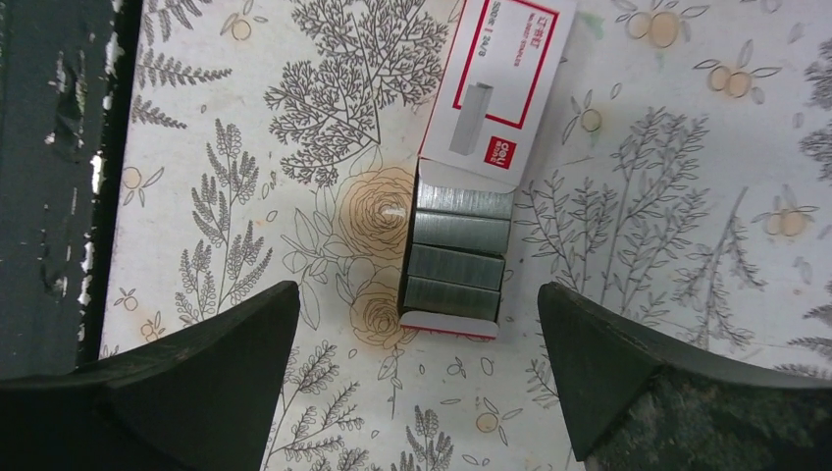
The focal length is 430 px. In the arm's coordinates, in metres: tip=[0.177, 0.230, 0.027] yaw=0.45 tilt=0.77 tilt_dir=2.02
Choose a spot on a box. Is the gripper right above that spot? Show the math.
Box: at (512, 31)
Going straight down, the gripper lands at: (418, 284)
Error right in the picture ≈ 0.034 m
Error up in the picture ≈ 0.091 m
Picture right, in the arm's axes = (cos(yaw), sin(yaw)) = (cos(0.45), sin(0.45)) = (0.900, 0.435)
Picture up, in the arm's axes = (-sin(yaw), cos(yaw)) = (-0.435, 0.900)
Move = error right · picture right + error up · picture up = 0.034 · (0.900, 0.435) + 0.091 · (-0.435, 0.900) = (-0.009, 0.097) m
Goal = tip + move = (0.177, 0.230) + (-0.009, 0.097) = (0.168, 0.327) m
Length of the move = √((-0.009)² + 0.097²) = 0.097 m
Lined up (within 0.02 m)? 0.097 ≥ 0.02, so no
